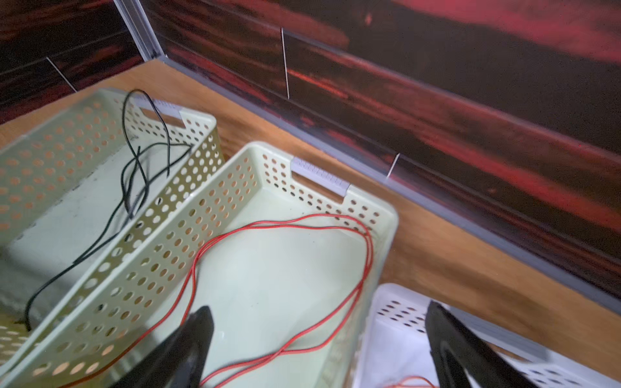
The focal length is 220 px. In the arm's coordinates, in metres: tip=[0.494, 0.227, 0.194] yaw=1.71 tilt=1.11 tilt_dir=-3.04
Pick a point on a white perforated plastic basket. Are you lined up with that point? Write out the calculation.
White perforated plastic basket: pixel (63, 163)
Going straight down, the gripper lands at: (305, 343)
Gap right in the image ≈ -0.348 m
Gap up in the image ≈ 0.202 m
Image right, in the arm's axes = (cos(yaw), sin(yaw)) = (cos(1.71), sin(1.71)) = (-0.139, 0.990)
Image up, in the arm's axes = (-sin(yaw), cos(yaw)) = (-0.990, -0.139)
Move = gap right · image right + gap up · image up = -0.348 · (-0.139, 0.990) + 0.202 · (-0.990, -0.139) = (-0.152, -0.373) m
Goal = tip + move = (0.494, 0.227) + (-0.152, -0.373) = (0.342, -0.146) m
Distance to move = √((-0.152)² + (-0.373)²) = 0.403 m
Lined up (within 0.02 m)? 0.403 ≥ 0.02, so no
